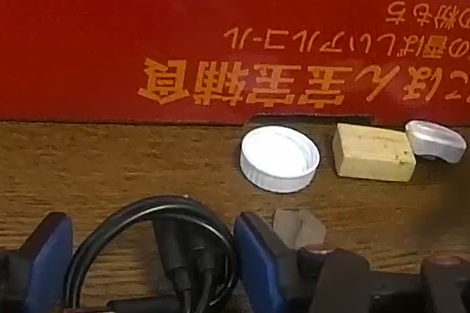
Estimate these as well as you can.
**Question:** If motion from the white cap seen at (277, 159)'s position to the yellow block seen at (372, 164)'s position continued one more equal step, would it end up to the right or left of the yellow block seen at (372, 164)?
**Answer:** right

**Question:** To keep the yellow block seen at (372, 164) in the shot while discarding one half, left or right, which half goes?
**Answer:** left

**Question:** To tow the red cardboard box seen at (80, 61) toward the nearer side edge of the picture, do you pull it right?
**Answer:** no

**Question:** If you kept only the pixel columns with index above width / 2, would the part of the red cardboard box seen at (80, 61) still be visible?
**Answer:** no

